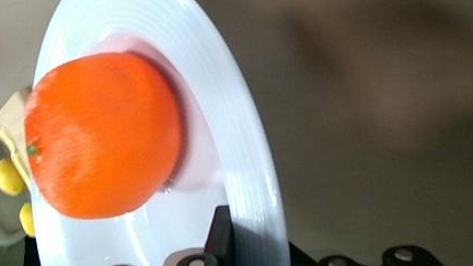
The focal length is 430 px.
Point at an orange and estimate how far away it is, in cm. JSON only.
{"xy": [105, 133], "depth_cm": 15.4}
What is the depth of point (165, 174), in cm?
17.4
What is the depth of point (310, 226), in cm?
24.9
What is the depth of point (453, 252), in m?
0.18
